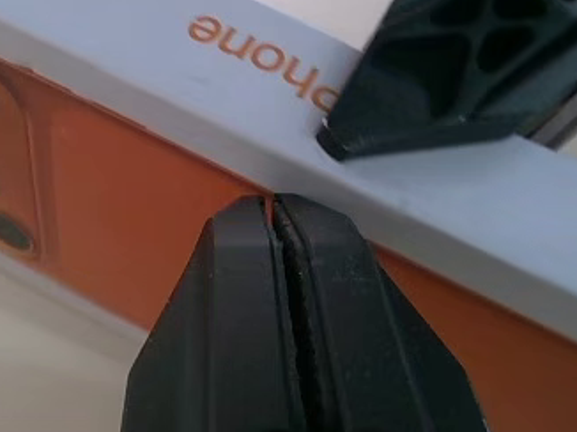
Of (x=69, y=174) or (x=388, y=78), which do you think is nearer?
(x=388, y=78)

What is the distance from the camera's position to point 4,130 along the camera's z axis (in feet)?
0.424

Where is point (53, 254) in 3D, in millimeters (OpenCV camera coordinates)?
(-56, 9, 162)

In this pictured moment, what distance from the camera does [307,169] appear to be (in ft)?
0.318

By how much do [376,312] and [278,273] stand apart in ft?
0.035

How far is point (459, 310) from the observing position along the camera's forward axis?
10.6 centimetres

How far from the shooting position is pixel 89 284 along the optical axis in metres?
0.168

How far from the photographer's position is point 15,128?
0.416 ft

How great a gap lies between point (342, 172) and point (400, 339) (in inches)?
1.35

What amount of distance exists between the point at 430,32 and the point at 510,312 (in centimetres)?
4.1

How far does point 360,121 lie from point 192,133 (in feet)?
0.083

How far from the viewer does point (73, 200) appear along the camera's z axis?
13.8 cm

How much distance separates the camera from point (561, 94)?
0.107 meters

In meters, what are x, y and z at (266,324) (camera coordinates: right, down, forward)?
(-0.002, 0.010, 0.065)

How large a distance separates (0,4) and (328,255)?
0.222 feet

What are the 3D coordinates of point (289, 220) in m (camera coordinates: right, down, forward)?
(0.000, 0.000, 0.087)

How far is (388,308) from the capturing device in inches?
2.73

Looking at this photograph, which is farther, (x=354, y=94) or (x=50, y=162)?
(x=50, y=162)

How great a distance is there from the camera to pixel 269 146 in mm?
97

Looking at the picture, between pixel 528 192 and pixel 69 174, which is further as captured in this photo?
pixel 69 174

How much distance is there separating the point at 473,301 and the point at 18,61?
8.0cm
